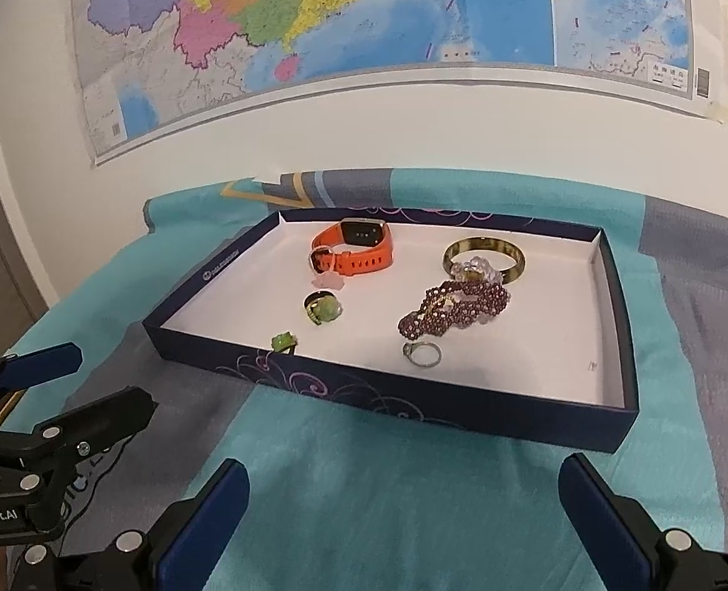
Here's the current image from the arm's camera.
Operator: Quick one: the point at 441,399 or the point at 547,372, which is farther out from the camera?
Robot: The point at 547,372 is farther.
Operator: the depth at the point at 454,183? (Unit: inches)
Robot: 14 inches from the camera.
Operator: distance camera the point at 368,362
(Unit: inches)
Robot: 8 inches or so.
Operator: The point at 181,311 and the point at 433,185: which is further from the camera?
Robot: My answer is the point at 433,185.
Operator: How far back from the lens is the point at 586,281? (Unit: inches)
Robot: The camera is 10 inches from the point at 586,281.
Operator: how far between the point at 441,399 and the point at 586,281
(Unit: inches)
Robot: Around 7 inches.
